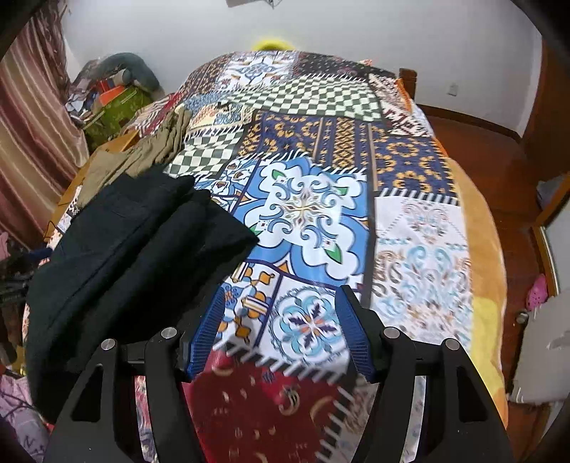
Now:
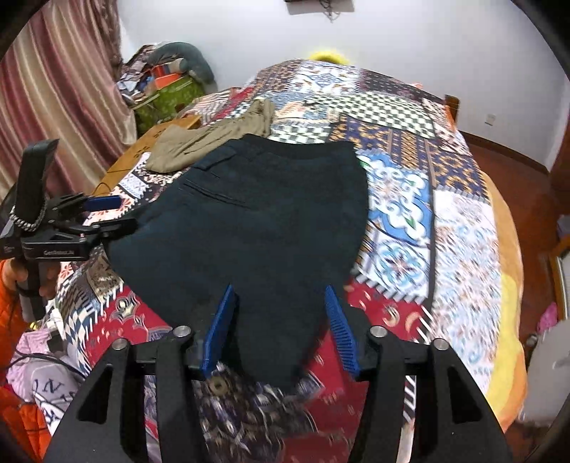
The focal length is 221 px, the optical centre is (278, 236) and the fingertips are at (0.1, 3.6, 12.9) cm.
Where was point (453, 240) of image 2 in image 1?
[399, 274]
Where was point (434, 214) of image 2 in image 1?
[373, 234]
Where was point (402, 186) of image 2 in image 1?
[325, 201]
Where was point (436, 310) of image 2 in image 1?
[361, 389]
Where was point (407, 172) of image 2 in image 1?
[336, 175]
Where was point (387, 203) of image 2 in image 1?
[302, 230]
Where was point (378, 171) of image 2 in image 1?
[294, 181]
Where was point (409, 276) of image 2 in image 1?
[324, 340]
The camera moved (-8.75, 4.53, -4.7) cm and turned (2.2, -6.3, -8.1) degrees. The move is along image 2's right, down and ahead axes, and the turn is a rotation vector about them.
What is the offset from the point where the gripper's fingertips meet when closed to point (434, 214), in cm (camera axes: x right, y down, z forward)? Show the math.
Match in image 1: (373, 234)
Lens distortion: too large to triangulate
Depth by eye: about 21.9 cm
Right of the camera: about 18.9 cm
Down from the camera: about -2.7 cm
Offset = (right, down, depth) - fingertips = (18.9, -2.7, 21.9) - (0.1, 3.6, 12.9) = (18.8, -6.3, 9.0) cm
If I closed now, would that point be between the fingertips? no
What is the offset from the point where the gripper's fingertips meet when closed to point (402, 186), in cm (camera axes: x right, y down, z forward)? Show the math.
Match in image 1: (325, 201)
Lens distortion: too large to triangulate
Depth by eye: about 24.1 cm
Right of the camera: about 15.6 cm
Down from the camera: about -6.3 cm
Offset = (right, down, depth) - fingertips = (15.6, -6.3, 24.1) - (0.1, 3.6, 12.9) = (15.5, -9.9, 11.2) cm
If I closed now, would that point be between the fingertips? no
